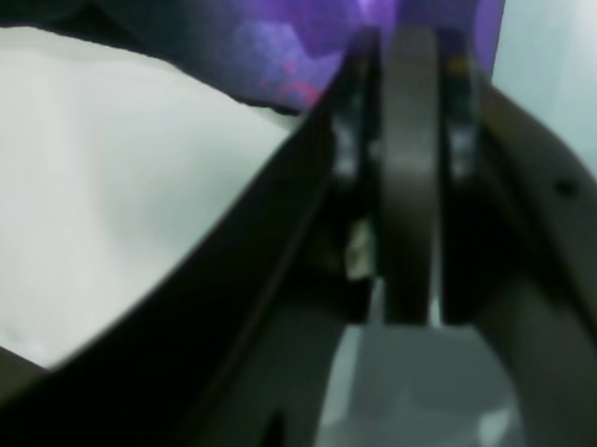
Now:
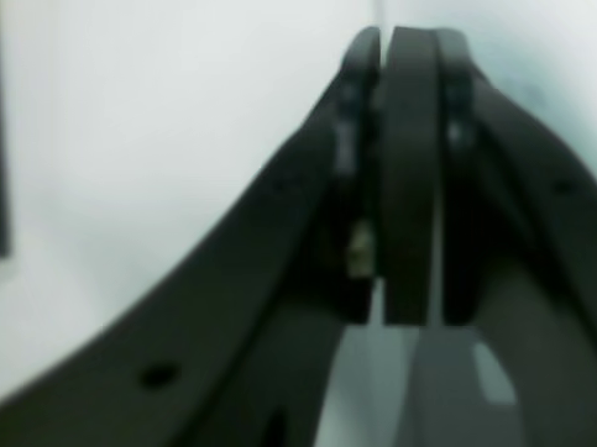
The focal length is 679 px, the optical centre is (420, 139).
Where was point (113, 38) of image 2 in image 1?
out of view
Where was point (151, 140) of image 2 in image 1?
out of view
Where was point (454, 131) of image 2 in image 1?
on the gripper
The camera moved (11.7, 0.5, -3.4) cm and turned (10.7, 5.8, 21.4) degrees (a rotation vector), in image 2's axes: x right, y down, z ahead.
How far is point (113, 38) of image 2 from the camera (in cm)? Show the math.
Same point in image 1: out of view, so can't triangulate
Depth: about 19.1 cm
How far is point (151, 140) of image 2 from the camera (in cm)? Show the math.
Same point in image 1: out of view, so can't triangulate
Depth: about 18.9 cm
